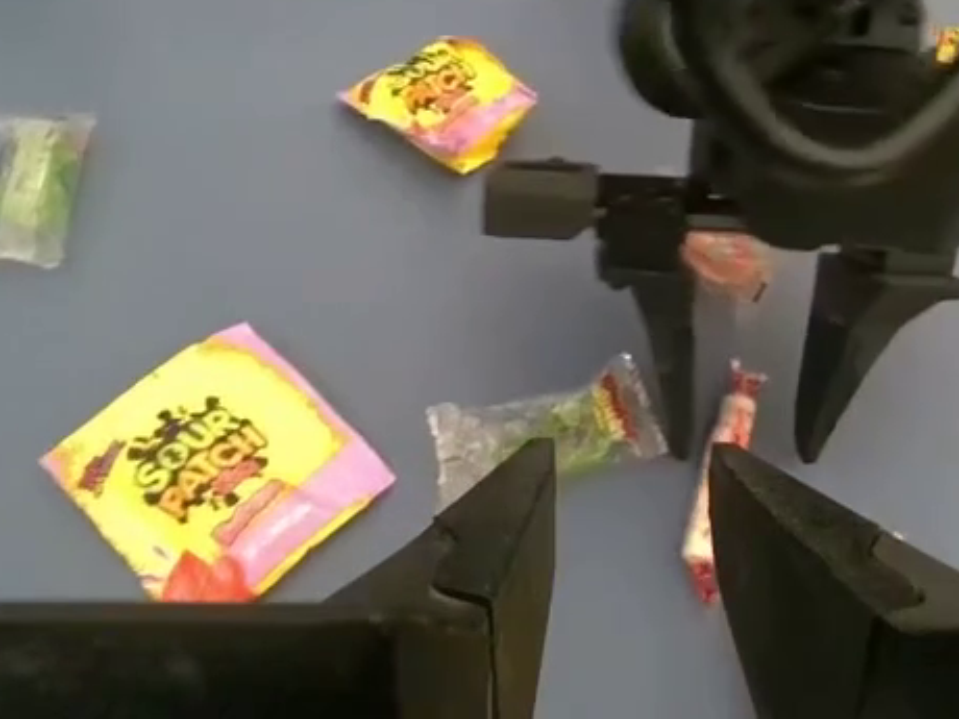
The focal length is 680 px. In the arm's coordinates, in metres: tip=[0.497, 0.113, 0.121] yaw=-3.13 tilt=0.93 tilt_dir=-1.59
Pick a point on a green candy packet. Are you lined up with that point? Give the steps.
Green candy packet: pixel (19, 232)
Where the gripper would land if it went straight down: (592, 613)
Error right in the image ≈ -0.214 m
Error up in the image ≈ 0.127 m
Image right, in the arm's axes = (cos(yaw), sin(yaw)) = (cos(-3.13), sin(-3.13)) = (-1.000, -0.012)
Image up, in the arm's axes = (-sin(yaw), cos(yaw)) = (0.012, -1.000)
Move = error right × image right + error up × image up = -0.214 × (-1.000, -0.012) + 0.127 × (0.012, -1.000) = (0.216, -0.124) m
Goal = tip + move = (0.497, 0.113) + (0.216, -0.124) = (0.713, -0.011) m
Length of the move = √(0.216² + (-0.124)²) = 0.249 m
Lined up (within 0.02 m)? 0.249 ≥ 0.02, so no
